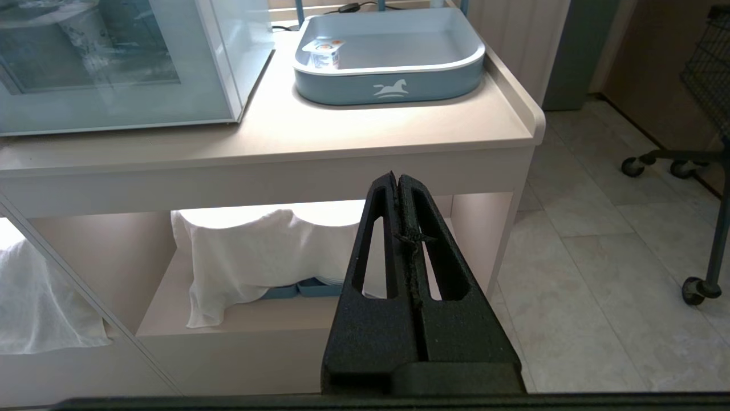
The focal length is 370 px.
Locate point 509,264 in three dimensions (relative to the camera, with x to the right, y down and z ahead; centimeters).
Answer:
(56.0, 22.1, 143.0)

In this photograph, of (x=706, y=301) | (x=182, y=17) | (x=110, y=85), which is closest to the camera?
(x=182, y=17)

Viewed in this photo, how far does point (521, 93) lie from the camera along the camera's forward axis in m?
0.54

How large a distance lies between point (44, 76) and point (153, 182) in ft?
0.66

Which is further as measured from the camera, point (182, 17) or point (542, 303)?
point (542, 303)

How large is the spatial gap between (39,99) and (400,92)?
1.757 ft

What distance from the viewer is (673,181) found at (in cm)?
171.1

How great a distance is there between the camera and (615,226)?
154.1 cm

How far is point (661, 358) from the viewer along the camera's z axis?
3.887 ft

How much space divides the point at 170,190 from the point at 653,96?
236.8cm

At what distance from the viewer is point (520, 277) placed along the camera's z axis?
4.572 feet

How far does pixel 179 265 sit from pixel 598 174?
181.6 centimetres

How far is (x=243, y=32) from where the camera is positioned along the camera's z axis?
2.009ft

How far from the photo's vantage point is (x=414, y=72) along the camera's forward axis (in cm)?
57.8

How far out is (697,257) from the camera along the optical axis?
4.700ft

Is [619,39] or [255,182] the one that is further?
[619,39]

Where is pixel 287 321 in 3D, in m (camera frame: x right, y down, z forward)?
(-0.186, 0.274, 0.887)
